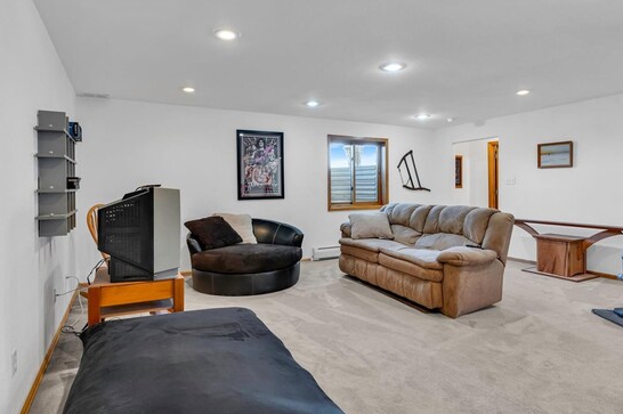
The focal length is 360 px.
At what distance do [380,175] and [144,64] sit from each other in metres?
4.50

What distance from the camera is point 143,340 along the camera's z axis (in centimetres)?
162

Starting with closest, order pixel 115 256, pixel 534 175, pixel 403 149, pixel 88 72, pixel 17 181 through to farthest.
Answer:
pixel 17 181 < pixel 115 256 < pixel 88 72 < pixel 534 175 < pixel 403 149

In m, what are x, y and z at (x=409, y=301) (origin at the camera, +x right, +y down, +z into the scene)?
(1.02, 0.99, 3.83)

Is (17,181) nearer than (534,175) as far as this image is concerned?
Yes

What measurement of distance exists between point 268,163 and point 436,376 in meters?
3.92

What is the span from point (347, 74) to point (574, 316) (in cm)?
313

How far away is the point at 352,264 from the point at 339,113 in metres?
2.38

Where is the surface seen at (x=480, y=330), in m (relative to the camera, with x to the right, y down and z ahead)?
(1.43, 1.03, 3.07)

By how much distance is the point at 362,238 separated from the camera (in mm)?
4745

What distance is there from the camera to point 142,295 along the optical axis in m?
2.33

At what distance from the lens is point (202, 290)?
4.17 meters

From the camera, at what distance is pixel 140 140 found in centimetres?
471

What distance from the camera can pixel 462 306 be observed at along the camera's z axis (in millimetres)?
3329

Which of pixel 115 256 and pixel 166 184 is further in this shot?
pixel 166 184

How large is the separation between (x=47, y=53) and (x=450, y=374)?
3.59 m

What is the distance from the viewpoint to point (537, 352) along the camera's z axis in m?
2.65

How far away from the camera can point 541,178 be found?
544 centimetres

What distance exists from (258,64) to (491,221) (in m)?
2.77

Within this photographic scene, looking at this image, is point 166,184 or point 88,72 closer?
point 88,72

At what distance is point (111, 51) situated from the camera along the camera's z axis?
2971mm

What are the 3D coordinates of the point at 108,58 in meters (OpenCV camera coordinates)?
(-1.77, -1.30, 3.13)

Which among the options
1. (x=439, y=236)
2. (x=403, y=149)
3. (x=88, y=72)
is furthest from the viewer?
(x=403, y=149)
